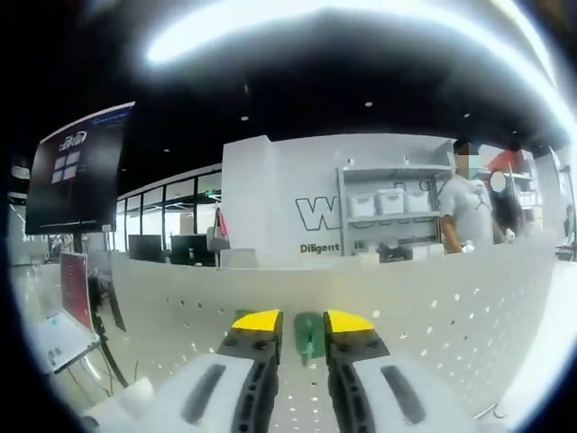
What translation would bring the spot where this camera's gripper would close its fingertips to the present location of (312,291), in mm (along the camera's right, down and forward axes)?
(-3, -4, 5)

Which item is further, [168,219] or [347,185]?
[168,219]

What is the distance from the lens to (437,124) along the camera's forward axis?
221.1 centimetres

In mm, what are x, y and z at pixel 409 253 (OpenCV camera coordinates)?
(1351, 391, 2073)

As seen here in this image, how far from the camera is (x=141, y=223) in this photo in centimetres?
382.3

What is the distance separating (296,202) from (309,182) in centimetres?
34.7

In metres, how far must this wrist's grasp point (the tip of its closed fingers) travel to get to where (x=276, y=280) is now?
0.03

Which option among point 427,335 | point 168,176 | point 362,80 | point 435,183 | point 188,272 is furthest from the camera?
point 168,176

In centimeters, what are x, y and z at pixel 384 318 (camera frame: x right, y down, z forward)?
(6.4, 7.5, 12.3)

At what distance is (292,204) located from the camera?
8.945 ft

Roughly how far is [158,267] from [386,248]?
233.9cm

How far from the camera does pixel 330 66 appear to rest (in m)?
1.47

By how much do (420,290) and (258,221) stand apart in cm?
253.3

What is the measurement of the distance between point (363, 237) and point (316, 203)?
2.641 ft

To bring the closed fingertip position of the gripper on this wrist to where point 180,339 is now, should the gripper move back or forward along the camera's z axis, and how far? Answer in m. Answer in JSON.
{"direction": "forward", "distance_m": 0.025}

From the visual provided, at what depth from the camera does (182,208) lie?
3616 millimetres

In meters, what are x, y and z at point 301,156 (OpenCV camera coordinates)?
(0.013, -0.973, 2.749)

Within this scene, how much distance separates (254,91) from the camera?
1.80 metres

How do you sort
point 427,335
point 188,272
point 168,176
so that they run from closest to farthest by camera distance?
point 427,335
point 188,272
point 168,176

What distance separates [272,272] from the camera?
0.451 feet

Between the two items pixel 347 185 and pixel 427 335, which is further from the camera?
pixel 347 185

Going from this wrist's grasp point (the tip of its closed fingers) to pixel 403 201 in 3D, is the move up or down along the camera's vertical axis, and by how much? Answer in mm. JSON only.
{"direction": "up", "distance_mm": 275}

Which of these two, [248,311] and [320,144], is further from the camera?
[320,144]

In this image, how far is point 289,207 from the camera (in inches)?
107.42

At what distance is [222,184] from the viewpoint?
267.2 cm

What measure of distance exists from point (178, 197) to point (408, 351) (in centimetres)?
460.0

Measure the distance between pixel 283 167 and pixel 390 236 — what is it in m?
1.84
